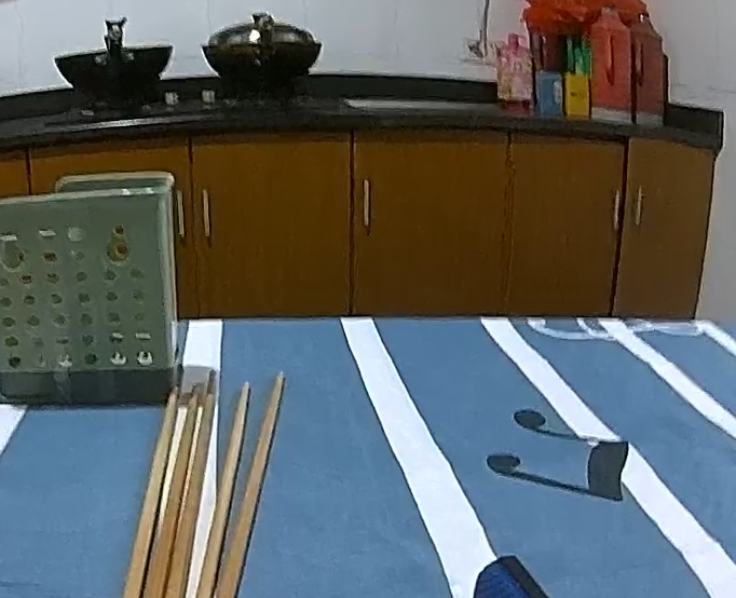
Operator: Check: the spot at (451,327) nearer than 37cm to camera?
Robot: nope
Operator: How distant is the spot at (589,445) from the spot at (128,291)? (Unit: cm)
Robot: Approximately 31cm.
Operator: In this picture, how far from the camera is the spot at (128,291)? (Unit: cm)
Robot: The camera is 40cm from the spot at (128,291).
